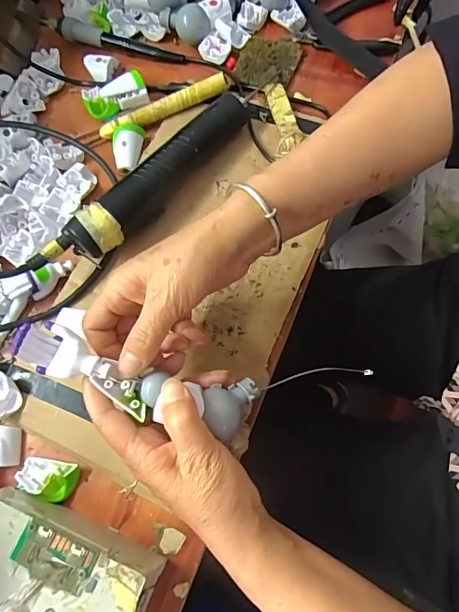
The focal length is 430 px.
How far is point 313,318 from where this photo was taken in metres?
0.462

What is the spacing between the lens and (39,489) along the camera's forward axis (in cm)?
31.9

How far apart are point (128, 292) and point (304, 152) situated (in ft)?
0.468

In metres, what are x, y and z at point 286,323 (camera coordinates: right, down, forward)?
(0.048, 0.014, 0.354)

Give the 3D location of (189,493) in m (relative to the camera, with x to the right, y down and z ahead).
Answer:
(-0.024, 0.114, 0.259)

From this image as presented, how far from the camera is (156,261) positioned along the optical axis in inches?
10.40

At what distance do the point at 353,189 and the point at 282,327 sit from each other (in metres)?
0.124

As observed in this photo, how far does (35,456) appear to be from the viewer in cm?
34.0

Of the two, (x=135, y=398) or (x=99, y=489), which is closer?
(x=135, y=398)

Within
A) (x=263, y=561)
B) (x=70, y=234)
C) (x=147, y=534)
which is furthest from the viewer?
(x=70, y=234)

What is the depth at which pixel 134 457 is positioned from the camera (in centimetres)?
26.6

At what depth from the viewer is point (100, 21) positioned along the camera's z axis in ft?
1.582

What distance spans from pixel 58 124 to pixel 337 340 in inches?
14.71

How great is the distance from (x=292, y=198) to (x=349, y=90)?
0.752 ft

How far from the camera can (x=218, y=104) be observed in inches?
15.26

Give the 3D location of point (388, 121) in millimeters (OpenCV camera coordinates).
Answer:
(101, -116, 268)

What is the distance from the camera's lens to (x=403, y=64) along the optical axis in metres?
0.276

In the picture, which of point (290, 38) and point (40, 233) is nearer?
point (40, 233)

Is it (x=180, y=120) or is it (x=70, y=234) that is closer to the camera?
(x=70, y=234)

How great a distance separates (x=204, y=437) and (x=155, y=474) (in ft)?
0.127

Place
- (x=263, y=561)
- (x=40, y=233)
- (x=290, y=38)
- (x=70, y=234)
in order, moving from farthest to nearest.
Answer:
(x=290, y=38) → (x=40, y=233) → (x=70, y=234) → (x=263, y=561)

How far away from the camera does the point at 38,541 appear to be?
10.67 inches

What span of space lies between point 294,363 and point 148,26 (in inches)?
15.84
